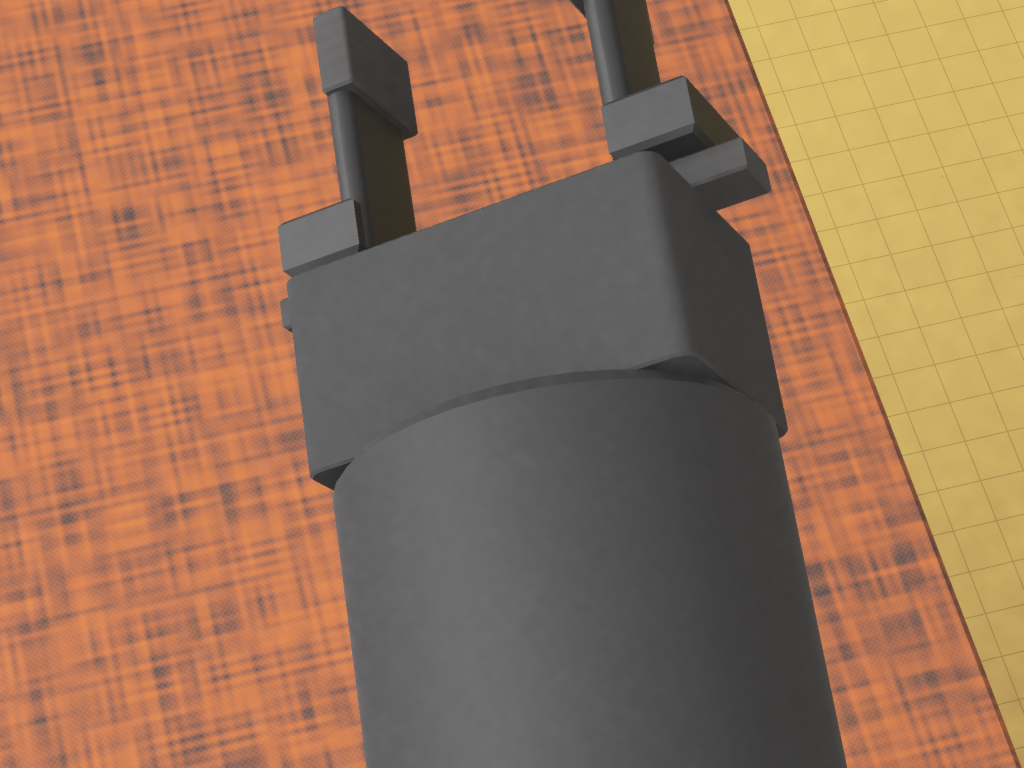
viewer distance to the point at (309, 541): 659 mm
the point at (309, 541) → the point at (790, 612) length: 323 mm
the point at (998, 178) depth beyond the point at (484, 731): 1240 mm
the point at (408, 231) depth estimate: 419 mm
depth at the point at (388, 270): 382 mm
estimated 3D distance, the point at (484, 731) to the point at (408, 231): 115 mm
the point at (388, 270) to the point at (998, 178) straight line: 1248 mm
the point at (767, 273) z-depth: 704 mm
